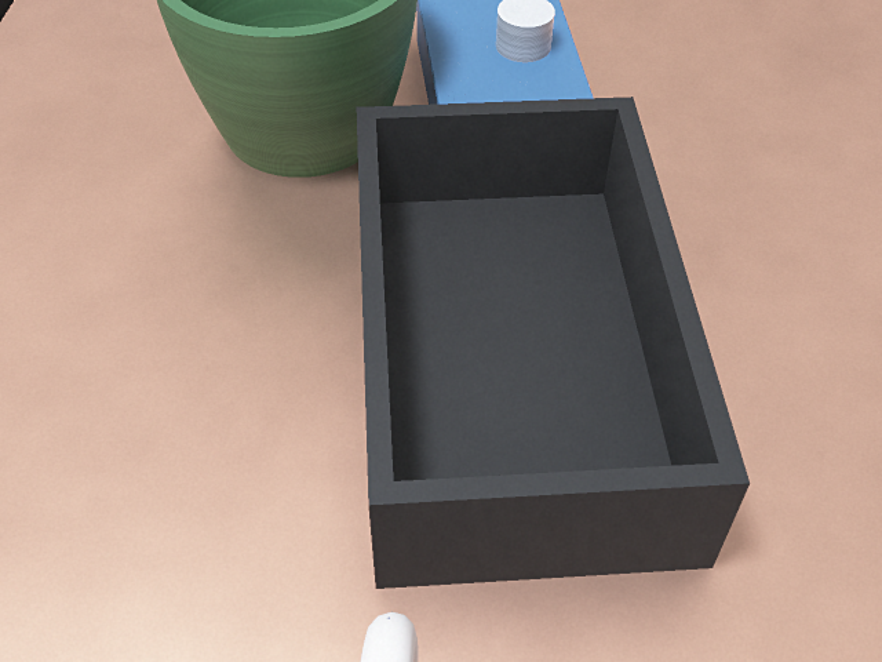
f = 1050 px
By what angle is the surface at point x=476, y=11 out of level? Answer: 0°.
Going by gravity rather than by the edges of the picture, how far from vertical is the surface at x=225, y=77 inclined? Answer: 8°.
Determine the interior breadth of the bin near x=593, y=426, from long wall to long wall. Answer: 76 millimetres.
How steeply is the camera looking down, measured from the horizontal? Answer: 50°.
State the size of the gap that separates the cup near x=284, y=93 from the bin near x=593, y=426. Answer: 9 millimetres.
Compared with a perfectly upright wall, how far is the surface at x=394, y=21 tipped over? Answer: 4°.
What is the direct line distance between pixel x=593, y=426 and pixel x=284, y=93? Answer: 140 millimetres.
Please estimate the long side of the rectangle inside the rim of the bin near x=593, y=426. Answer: 131 millimetres.
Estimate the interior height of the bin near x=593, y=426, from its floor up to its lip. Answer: 36 millimetres.
